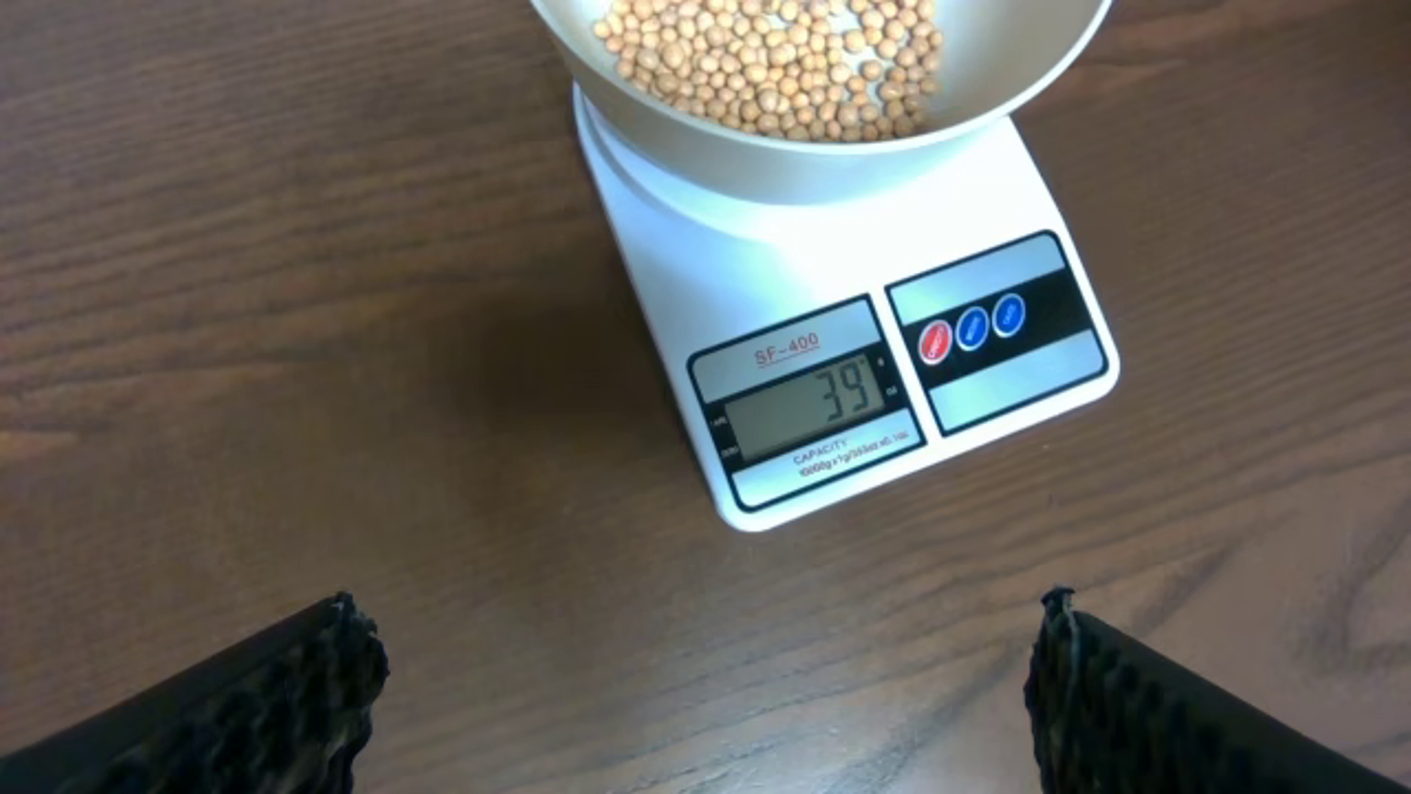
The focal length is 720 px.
Check this for me: is the display seen at <825, 398> wider than 3 cm?
No
Tell me if the display seen at <825, 398> is up or down from the white bowl seen at <1017, 40> in this photo.
down
Vertical direction only, in the image: which way is the white bowl seen at <1017, 40> from the white scale seen at <878, 327>, up or down?
up
